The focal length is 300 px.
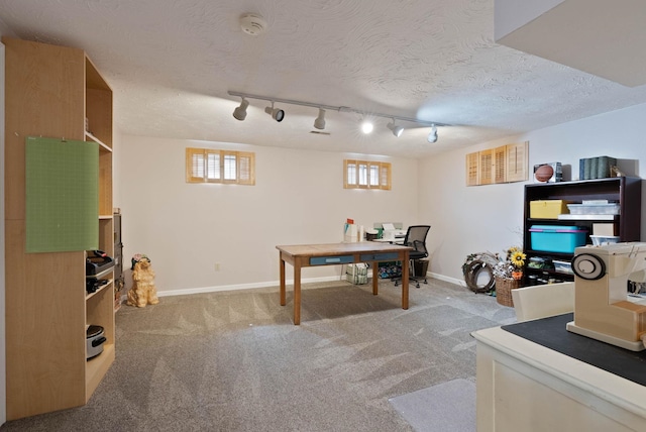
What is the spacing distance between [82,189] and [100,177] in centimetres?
60

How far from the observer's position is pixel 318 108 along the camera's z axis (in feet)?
10.2

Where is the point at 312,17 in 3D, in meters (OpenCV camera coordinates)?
(-0.06, -1.10, 1.66)

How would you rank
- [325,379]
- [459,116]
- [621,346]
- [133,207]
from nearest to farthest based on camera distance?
[621,346], [325,379], [459,116], [133,207]

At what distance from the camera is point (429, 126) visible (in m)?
3.76

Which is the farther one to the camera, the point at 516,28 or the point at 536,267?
the point at 536,267

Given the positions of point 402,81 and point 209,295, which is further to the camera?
point 209,295

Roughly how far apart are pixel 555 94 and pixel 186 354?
406 centimetres

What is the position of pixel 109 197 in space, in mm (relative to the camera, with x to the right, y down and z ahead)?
(-1721, -151, 2406)

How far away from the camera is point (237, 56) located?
2.09 metres

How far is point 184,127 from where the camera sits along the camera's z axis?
3828 millimetres

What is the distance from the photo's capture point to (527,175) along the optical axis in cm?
405

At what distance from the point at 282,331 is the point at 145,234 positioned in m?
2.63

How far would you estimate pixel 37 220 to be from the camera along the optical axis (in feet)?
5.88

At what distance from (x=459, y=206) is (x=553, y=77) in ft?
9.55

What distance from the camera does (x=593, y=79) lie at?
7.93 feet

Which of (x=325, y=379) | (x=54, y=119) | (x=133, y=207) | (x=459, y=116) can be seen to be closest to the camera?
(x=54, y=119)

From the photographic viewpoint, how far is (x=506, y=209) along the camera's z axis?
14.2 ft

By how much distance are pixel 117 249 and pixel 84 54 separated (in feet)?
8.13

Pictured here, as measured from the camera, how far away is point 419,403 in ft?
6.34

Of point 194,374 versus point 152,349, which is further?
point 152,349

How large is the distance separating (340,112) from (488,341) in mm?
2744

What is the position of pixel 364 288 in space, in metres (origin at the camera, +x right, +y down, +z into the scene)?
(0.68, 1.17, 4.86)
